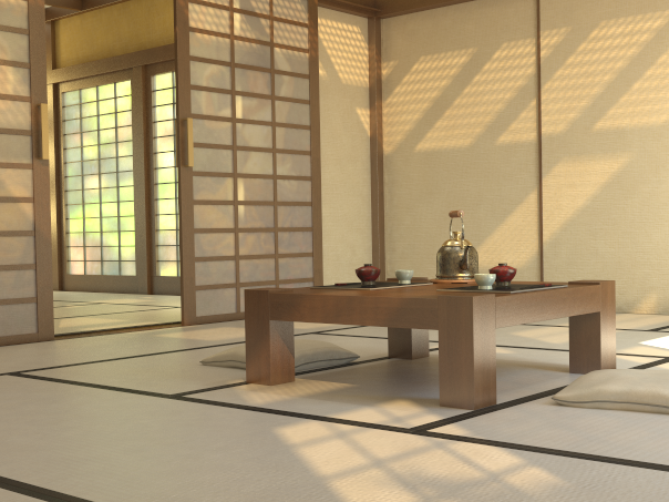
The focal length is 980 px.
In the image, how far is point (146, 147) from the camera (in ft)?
31.4

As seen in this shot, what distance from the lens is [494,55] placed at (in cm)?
707

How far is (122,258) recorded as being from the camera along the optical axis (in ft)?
32.6

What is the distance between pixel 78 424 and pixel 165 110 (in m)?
6.85

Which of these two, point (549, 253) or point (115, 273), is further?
point (115, 273)

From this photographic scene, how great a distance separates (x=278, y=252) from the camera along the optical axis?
266 inches

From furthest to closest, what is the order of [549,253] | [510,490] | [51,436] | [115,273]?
[115,273]
[549,253]
[51,436]
[510,490]

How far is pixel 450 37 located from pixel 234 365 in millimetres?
4044

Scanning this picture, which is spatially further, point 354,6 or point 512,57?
point 354,6

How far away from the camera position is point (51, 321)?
5.38 m

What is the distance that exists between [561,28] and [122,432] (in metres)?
4.91

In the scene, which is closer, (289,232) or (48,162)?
(48,162)

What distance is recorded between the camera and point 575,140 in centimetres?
665

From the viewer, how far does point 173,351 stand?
4697 millimetres

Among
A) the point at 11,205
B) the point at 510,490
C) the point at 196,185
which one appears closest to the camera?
the point at 510,490

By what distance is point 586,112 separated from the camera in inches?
260

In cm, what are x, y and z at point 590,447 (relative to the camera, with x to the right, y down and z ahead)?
(65, 49, 247)

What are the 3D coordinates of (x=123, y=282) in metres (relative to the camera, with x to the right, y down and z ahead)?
(-2.13, 0.31, 9.88)

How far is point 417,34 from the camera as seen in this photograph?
295 inches

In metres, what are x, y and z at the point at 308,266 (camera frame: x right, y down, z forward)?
(-0.19, 0.11, 7.00)

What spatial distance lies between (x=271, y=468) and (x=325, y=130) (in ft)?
17.0

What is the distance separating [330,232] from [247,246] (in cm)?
98

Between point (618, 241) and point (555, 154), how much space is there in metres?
0.75
